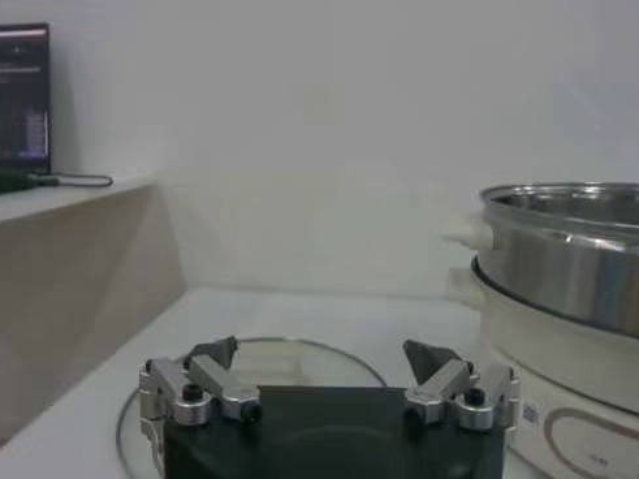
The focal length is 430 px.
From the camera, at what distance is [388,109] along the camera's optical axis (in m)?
0.691

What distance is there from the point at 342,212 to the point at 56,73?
58.0 centimetres

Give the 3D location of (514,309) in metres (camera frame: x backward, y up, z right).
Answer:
(-0.355, -0.057, 0.160)

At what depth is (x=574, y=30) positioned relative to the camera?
0.632 m

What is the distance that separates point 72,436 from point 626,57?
0.857 meters

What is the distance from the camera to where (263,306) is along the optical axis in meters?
0.705

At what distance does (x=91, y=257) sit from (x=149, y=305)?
147mm

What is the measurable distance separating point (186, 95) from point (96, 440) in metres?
0.552

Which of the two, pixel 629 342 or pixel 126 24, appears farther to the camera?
pixel 126 24

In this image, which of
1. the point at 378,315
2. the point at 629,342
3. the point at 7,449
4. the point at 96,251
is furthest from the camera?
the point at 96,251

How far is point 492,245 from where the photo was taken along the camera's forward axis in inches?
14.97

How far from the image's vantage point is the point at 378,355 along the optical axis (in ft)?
1.821

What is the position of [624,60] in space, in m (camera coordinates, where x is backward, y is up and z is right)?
(-0.629, 0.258, 0.440)

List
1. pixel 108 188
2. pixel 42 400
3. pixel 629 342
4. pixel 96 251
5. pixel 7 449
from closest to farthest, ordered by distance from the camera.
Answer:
pixel 629 342
pixel 7 449
pixel 108 188
pixel 96 251
pixel 42 400

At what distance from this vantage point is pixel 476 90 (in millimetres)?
666

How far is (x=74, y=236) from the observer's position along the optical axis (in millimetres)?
816

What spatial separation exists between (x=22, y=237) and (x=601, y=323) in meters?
0.953

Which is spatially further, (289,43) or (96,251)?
(96,251)

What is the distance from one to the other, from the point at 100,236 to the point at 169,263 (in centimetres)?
14.8

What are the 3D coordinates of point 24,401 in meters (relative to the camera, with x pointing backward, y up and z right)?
(-0.916, -0.359, -0.655)

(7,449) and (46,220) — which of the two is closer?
(7,449)

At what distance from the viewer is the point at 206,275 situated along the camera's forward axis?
31.24 inches

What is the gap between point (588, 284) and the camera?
303 mm
